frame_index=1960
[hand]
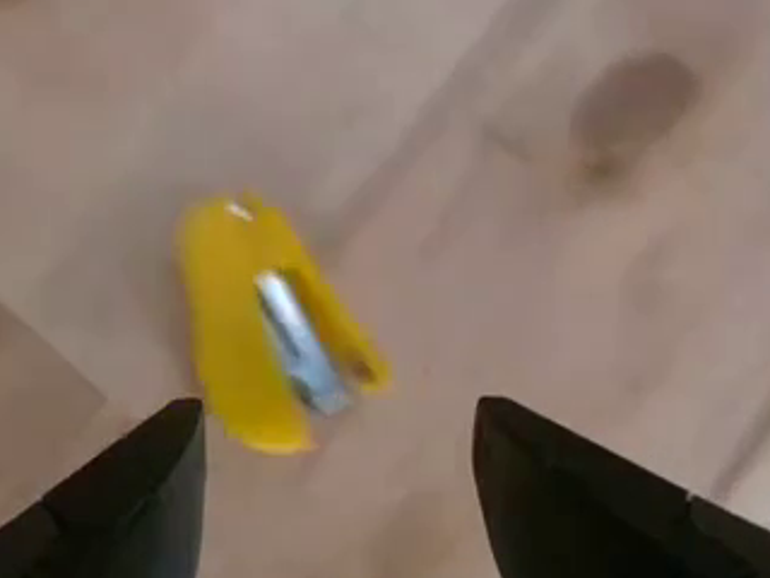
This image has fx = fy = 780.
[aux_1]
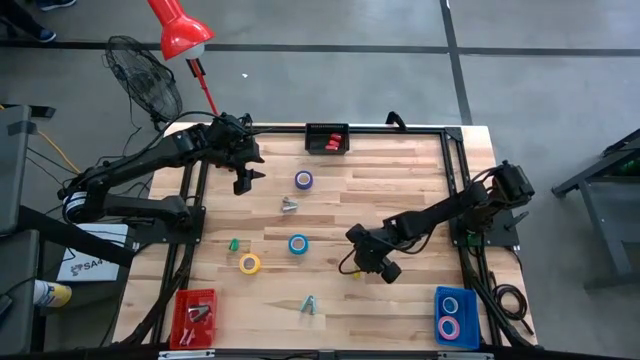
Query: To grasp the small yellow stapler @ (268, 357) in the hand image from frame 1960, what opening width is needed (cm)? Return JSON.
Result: {"answer_cm": 2.5}
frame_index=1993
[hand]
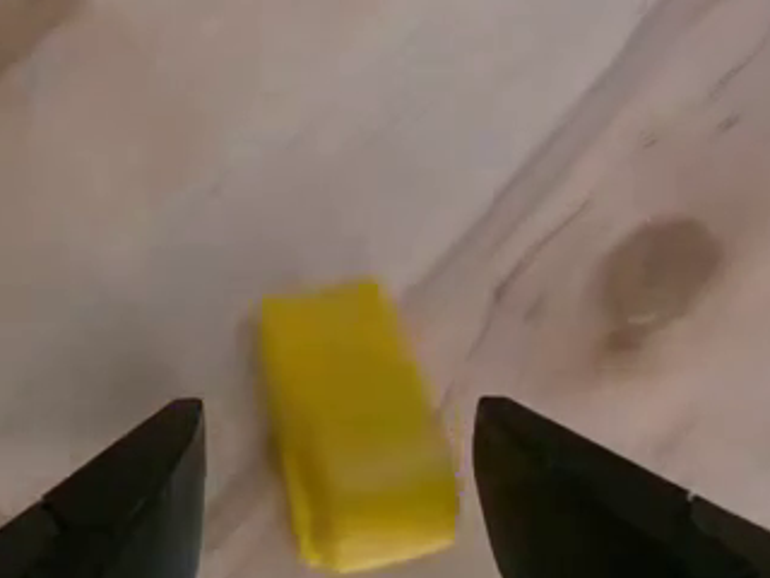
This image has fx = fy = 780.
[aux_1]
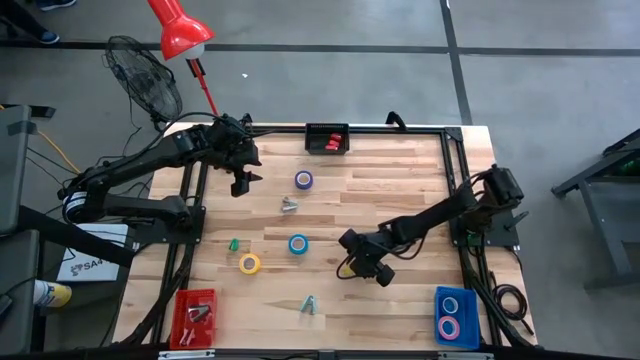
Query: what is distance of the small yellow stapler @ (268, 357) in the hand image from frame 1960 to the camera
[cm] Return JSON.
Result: {"answer_cm": 12.2}
